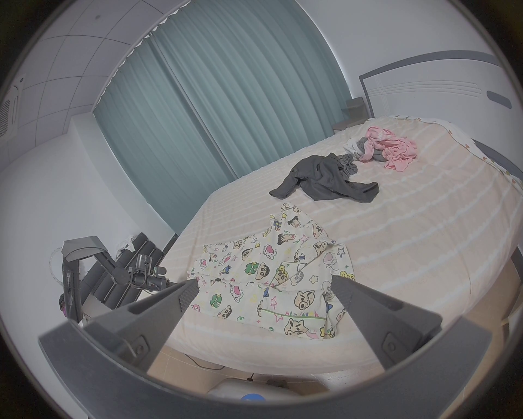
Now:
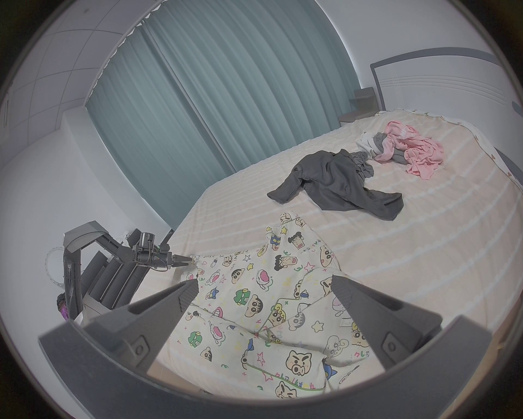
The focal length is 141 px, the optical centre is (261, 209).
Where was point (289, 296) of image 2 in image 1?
[290, 261]
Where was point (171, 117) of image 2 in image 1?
[178, 127]
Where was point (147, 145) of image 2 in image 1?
[154, 153]
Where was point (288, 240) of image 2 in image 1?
[288, 222]
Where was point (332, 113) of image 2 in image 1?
[326, 122]
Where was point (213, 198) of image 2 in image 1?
[219, 201]
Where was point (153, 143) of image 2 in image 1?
[160, 150]
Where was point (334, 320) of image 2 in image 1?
[325, 272]
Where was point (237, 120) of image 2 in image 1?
[240, 131]
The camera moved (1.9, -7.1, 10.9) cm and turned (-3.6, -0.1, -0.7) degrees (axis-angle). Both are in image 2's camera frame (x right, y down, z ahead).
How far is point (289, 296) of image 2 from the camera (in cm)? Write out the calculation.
Same point in image 1: (290, 261)
Lens distortion: too large to triangulate
Depth by eye: about 27.7 cm
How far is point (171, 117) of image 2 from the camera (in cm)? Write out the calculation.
Same point in image 1: (178, 127)
Lens distortion: too large to triangulate
Depth by eye: about 127.2 cm
